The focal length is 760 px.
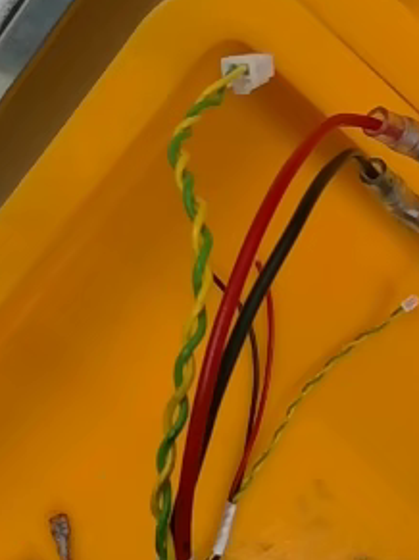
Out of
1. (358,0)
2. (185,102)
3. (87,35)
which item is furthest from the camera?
(87,35)

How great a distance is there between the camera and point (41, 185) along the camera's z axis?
201 mm

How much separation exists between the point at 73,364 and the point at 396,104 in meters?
0.158

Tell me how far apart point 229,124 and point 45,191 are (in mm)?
79

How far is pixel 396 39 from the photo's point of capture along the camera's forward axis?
182 millimetres

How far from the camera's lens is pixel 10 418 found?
11.63 inches

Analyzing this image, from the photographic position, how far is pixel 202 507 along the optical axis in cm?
29.6

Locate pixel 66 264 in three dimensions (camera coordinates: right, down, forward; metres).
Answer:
(-0.052, -0.006, 0.275)

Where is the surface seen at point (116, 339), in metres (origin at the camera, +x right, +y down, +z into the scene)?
(-0.035, 0.022, 0.281)

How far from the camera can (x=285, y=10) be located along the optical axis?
0.596 feet

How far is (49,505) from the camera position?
30.5cm

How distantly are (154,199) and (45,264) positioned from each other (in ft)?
0.198

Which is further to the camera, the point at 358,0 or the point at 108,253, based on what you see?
the point at 108,253

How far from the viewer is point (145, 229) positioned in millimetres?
268

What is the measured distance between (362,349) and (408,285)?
28 millimetres

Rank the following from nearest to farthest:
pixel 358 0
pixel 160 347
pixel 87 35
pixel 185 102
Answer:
pixel 358 0, pixel 185 102, pixel 87 35, pixel 160 347

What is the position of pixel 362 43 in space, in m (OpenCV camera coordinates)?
(0.036, -0.056, 0.183)

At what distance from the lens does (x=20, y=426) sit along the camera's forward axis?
0.296 meters

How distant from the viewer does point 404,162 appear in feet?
0.620

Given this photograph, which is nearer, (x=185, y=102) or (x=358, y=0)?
(x=358, y=0)

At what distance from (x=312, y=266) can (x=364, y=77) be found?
9.2cm

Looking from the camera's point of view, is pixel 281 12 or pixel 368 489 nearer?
pixel 281 12
